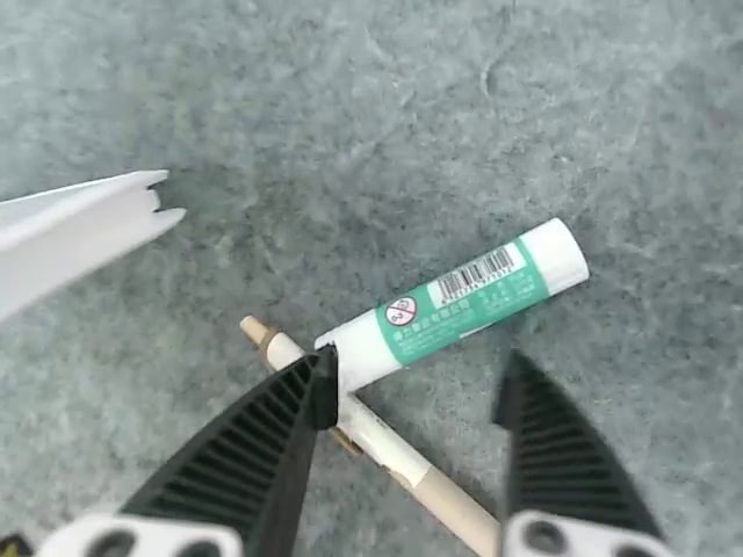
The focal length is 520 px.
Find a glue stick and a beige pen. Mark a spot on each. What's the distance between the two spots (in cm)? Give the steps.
Glue stick: pixel (525, 272), depth: about 14.8 cm
Beige pen: pixel (362, 432), depth: about 16.6 cm
Offset across the image: about 6.9 cm
Depth offset = 16.6 - 14.8 = 1.8 cm
Straight-line distance = sqrt(offset across the image^2 + depth offset^2) = sqrt(6.9^2 + 1.8^2) = 7.1 cm
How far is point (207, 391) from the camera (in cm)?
19.3
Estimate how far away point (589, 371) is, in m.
0.157
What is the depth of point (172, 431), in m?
0.195
